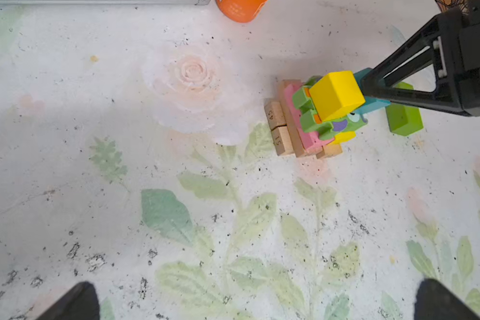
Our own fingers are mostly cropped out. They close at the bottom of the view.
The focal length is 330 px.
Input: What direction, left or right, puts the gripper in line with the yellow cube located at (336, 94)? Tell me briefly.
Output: right
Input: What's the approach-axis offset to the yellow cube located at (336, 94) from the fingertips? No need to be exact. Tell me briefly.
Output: 0.19 m forward.
